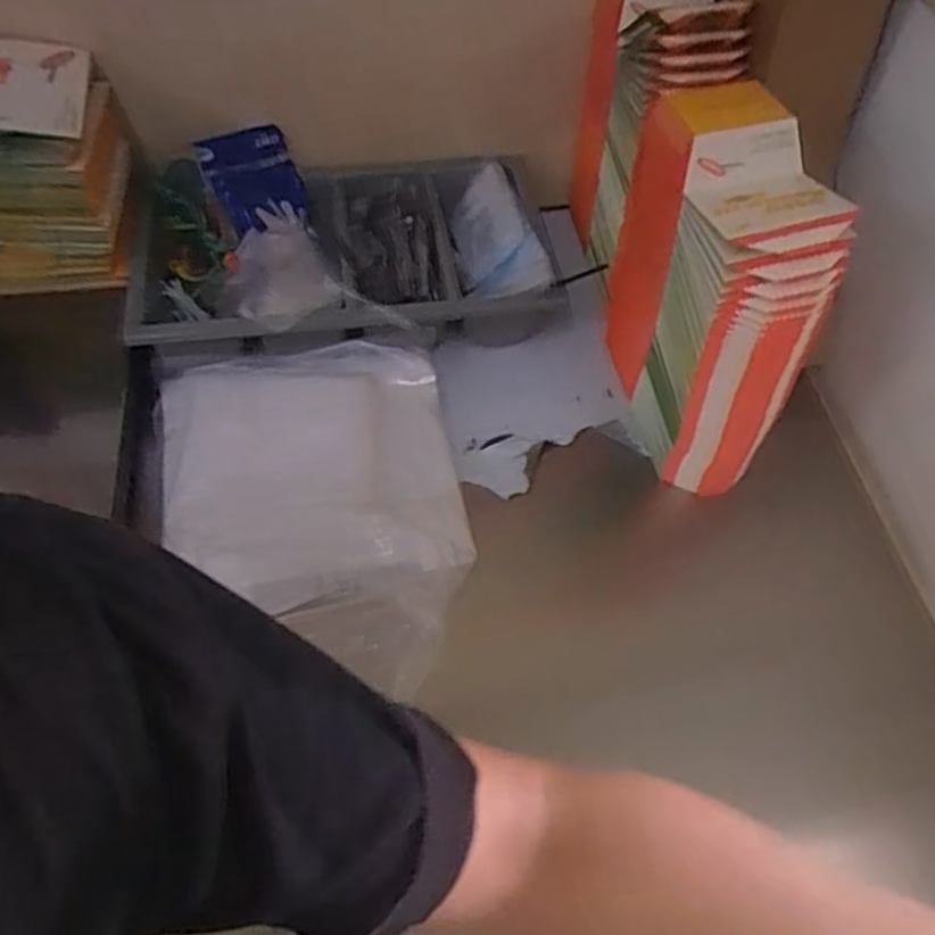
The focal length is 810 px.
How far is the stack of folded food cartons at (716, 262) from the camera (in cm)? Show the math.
Opposite edges: (768, 90), (676, 486)
Real span ≈ 41.1 cm
Span in pixels = sqrt((768 - 676)^2 + (486 - 90)^2) = 407 px
Depth = focal length * real span / span in pixels = 810 * 41.1 / 407 = 81.8 cm
